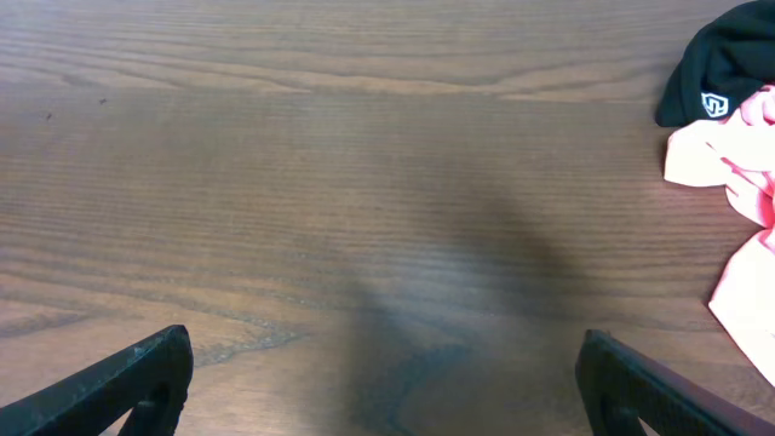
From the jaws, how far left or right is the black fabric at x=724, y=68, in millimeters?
211 millimeters to the right
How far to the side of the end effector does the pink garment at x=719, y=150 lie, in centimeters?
19.6 centimeters to the right
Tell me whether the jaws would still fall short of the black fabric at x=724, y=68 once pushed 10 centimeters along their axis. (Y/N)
Y
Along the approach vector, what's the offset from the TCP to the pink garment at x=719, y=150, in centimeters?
approximately 15.3 centimeters
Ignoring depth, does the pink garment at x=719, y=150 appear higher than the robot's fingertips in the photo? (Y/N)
Y
